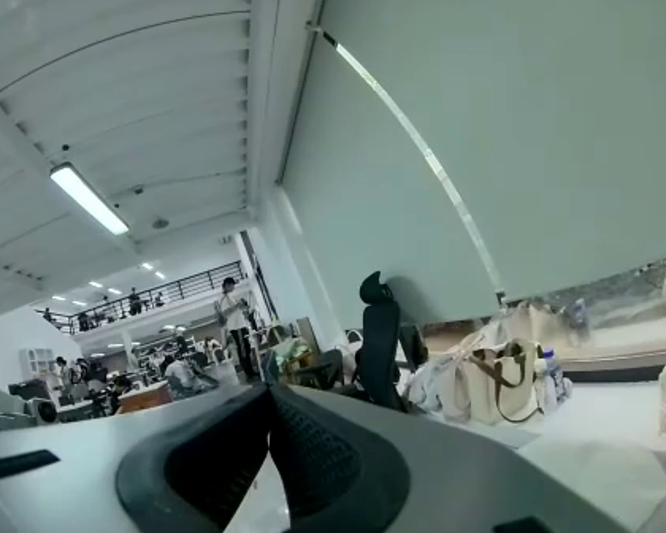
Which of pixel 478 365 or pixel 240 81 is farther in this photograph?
pixel 240 81

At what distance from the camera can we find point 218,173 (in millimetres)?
2547

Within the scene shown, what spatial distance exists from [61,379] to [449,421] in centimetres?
650.3

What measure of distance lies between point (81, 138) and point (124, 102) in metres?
0.511

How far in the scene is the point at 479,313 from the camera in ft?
3.351

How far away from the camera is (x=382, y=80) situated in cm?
101.6

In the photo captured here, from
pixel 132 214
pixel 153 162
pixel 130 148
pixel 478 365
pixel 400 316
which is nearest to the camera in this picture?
pixel 478 365

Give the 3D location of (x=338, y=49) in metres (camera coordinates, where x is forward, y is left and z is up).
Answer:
(1.140, -0.107, 1.246)

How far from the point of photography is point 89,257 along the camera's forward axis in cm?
239.1

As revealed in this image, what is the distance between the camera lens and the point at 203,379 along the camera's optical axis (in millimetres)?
3876

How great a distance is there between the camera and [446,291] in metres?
1.170

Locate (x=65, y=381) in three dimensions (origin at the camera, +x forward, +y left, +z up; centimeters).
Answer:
(267.5, 532.7, -250.8)

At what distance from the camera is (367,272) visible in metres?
1.764

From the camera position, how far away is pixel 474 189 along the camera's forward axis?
0.883m

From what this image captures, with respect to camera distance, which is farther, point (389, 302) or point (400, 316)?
point (389, 302)

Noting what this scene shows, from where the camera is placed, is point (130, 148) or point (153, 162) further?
point (153, 162)

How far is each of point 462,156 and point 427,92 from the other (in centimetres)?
29.6

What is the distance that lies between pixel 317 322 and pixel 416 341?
1167mm

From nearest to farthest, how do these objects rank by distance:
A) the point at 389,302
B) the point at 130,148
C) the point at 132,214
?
1. the point at 389,302
2. the point at 130,148
3. the point at 132,214

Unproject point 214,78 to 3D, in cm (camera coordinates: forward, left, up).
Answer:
(145.7, 84.8, 153.0)

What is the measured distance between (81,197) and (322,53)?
7.253 ft

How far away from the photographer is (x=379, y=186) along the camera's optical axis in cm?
135.2

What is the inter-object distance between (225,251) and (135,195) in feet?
6.840
